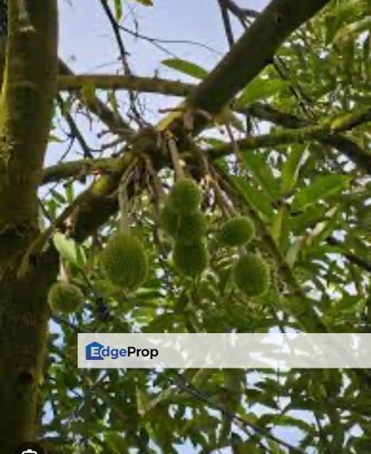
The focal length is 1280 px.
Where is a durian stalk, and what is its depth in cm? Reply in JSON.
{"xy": [123, 207], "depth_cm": 347.1}
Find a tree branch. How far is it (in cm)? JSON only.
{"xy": [125, 83], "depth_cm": 459.4}
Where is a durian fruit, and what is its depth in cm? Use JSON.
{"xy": [125, 261], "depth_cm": 347.9}
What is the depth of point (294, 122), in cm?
462.5
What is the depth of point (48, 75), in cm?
461.4
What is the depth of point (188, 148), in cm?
379.5
